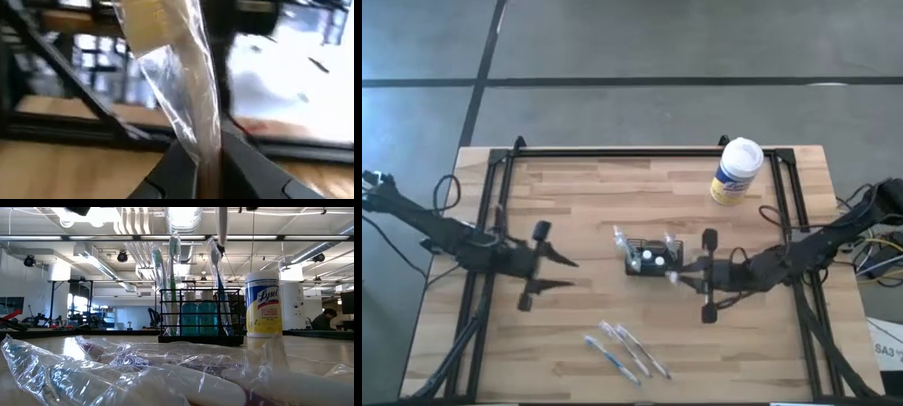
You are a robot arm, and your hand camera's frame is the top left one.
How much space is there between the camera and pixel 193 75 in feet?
0.314

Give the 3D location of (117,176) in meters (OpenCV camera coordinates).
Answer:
(-0.092, 0.117, 0.562)

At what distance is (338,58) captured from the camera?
4.343 meters

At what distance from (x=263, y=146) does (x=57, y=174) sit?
14.28 inches

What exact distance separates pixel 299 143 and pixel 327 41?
4092 mm

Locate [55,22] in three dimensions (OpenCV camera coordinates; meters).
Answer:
(-0.511, -0.323, 1.532)

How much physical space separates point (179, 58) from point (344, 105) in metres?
3.416

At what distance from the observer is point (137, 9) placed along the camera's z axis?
0.096 meters

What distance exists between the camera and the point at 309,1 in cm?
424.0

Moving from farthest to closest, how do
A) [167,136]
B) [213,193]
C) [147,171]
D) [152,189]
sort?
[167,136] > [147,171] > [213,193] > [152,189]

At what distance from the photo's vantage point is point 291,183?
2.92 inches

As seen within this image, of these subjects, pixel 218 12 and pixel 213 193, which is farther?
pixel 218 12

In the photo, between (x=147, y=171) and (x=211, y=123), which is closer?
(x=211, y=123)

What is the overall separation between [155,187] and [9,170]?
0.532 meters

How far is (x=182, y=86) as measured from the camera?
0.317 ft

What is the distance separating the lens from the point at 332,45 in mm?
4402

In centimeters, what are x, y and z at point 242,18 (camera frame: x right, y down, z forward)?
(6.1, -7.5, 33.7)

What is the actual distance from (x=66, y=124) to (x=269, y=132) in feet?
1.272

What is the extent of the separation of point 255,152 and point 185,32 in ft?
0.116

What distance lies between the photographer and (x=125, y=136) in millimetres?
629

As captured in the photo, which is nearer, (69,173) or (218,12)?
(218,12)

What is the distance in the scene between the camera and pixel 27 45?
0.558 meters

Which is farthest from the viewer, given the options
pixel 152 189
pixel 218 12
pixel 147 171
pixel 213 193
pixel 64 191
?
pixel 147 171
